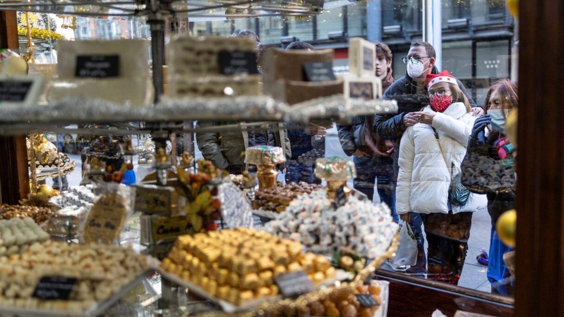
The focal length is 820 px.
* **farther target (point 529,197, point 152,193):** Point 152,193.
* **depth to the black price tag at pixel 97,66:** 5 feet.
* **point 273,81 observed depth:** 5 feet.
